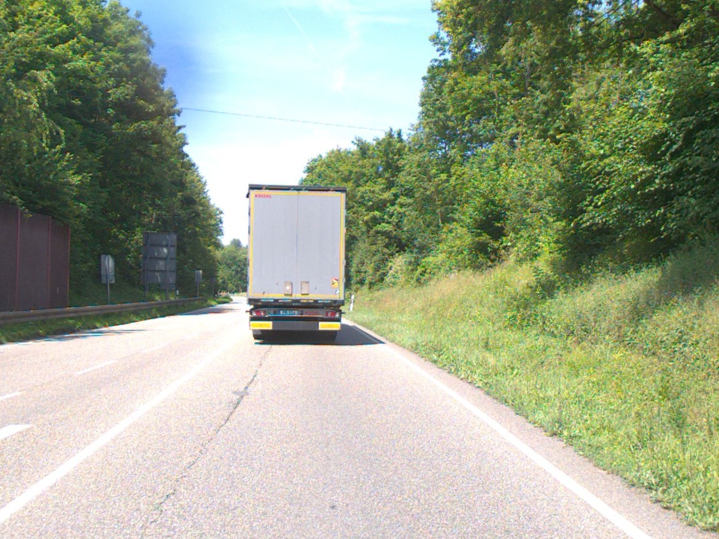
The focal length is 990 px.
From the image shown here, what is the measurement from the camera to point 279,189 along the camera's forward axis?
2494 cm

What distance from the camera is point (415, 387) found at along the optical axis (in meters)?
14.7

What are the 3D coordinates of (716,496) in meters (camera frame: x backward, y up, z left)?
(-6.76, -1.48, -2.44)

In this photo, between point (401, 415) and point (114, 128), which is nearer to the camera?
point (401, 415)

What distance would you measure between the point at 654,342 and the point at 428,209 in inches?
2149

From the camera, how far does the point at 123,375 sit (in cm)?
1649

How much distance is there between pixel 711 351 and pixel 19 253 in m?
28.0

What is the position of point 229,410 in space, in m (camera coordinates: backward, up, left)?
(-11.79, -1.61, 1.56)

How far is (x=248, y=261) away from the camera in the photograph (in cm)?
2453

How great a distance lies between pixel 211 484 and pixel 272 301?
688 inches

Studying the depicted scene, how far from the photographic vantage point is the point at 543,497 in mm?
7164

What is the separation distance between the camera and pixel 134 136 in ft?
179

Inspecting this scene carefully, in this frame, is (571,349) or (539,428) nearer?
(539,428)

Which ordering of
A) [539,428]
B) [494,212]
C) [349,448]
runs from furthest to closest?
1. [494,212]
2. [539,428]
3. [349,448]

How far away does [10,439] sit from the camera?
9.59 meters

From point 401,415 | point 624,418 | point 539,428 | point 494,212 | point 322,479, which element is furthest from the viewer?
point 494,212

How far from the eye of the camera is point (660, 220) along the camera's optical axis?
1950 centimetres

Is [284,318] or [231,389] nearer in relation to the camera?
[231,389]

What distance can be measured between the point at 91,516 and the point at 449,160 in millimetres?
60676

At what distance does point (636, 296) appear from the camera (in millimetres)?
17552

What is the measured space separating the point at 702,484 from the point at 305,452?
136 inches

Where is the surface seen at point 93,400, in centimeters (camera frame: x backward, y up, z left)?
(-1291, -164, 350)

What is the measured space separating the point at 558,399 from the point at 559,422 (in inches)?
64.2
